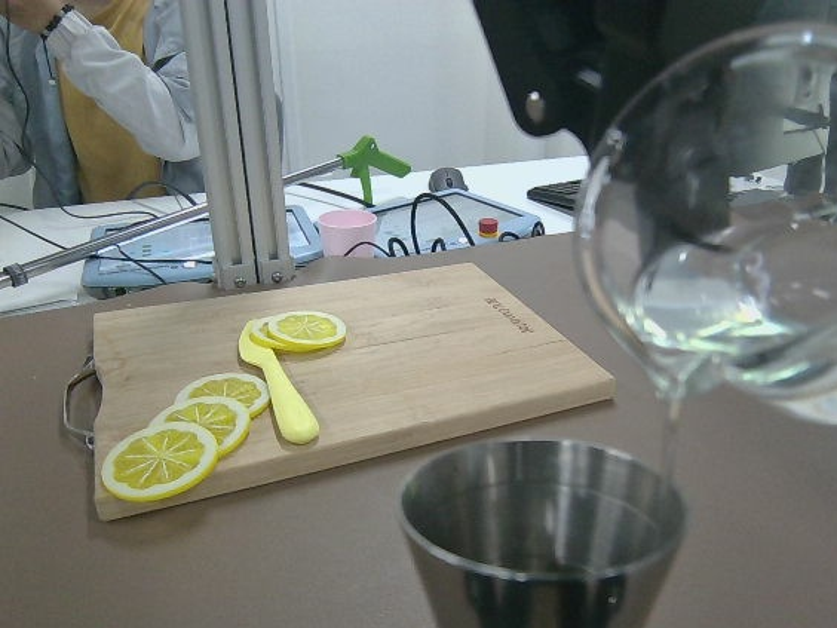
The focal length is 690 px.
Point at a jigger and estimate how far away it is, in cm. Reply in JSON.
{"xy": [545, 541], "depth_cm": 13.5}
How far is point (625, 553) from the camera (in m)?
0.13
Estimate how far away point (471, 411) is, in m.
0.44
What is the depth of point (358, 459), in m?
0.42
